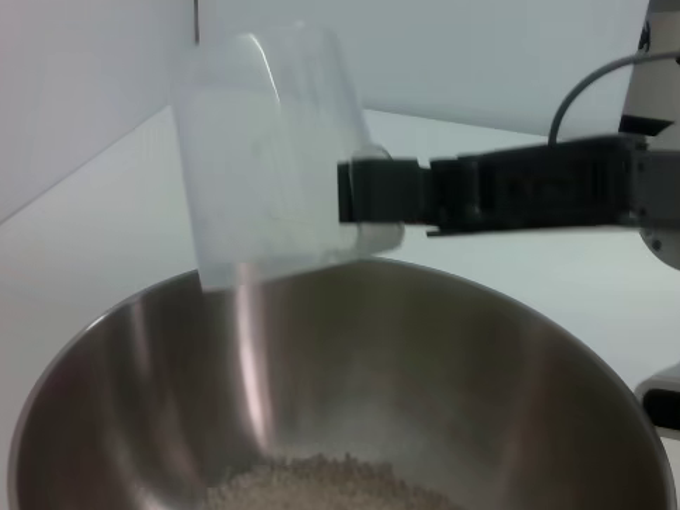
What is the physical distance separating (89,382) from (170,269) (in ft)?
0.73

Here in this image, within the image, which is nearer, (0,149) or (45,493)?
(45,493)

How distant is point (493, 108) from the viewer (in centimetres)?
78.1

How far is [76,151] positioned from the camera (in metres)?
0.65

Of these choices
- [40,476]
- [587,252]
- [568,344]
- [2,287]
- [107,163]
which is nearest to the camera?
[40,476]

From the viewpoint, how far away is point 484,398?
0.37m

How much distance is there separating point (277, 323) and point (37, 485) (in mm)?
136

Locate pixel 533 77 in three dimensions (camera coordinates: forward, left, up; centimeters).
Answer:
(75.8, -16.9, 15.5)

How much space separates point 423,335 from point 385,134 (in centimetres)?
40.2

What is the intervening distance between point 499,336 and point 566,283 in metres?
0.21

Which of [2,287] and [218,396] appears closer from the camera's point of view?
[218,396]

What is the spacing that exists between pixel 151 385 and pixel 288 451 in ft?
0.25

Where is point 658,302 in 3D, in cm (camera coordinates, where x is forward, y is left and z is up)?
(54.6, -19.7, -3.0)

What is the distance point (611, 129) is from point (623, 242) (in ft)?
0.62

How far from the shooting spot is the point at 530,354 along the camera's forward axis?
354mm

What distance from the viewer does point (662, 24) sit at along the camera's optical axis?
5.538 ft

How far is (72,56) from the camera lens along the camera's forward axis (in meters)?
0.62

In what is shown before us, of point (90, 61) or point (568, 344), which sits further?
point (90, 61)

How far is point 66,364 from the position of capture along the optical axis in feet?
1.03

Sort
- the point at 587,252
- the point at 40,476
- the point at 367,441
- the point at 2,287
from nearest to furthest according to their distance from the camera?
the point at 40,476 → the point at 367,441 → the point at 2,287 → the point at 587,252

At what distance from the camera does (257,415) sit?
0.39 meters

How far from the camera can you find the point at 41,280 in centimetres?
52.3

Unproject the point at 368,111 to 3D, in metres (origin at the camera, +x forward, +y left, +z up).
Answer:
(0.803, -0.027, 0.135)
